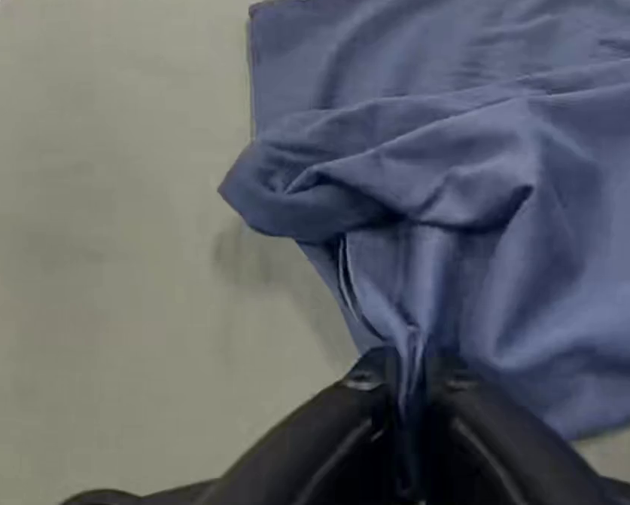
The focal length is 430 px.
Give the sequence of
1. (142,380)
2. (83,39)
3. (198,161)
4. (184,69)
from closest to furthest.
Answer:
(142,380) → (198,161) → (184,69) → (83,39)

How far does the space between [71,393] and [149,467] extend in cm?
5.1

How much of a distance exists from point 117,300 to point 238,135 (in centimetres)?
10.2

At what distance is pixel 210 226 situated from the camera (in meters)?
0.191

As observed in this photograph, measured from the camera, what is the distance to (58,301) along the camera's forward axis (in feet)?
0.625

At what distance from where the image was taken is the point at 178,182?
21.0 centimetres

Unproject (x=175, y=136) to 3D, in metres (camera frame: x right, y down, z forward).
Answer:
(-0.080, -0.061, 0.230)

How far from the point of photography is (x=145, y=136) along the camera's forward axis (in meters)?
0.239

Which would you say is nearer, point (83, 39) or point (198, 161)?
point (198, 161)

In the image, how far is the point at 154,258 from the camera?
0.189 metres

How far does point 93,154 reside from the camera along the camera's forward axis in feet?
0.799

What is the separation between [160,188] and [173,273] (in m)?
0.053

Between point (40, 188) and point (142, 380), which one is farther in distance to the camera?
point (40, 188)

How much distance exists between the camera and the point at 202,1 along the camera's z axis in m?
0.333

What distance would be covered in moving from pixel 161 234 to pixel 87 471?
109 mm

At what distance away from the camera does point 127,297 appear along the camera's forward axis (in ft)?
0.598

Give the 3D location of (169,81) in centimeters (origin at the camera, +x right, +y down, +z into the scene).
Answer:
(-10.3, -11.0, 26.7)

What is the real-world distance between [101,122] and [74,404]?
0.182 metres

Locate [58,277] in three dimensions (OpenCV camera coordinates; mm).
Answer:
(-131, 18, 198)

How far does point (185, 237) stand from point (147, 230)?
23 mm

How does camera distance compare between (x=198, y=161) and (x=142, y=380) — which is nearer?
(x=142, y=380)

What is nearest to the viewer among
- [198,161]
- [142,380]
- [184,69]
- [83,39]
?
[142,380]

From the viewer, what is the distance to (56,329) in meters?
0.182
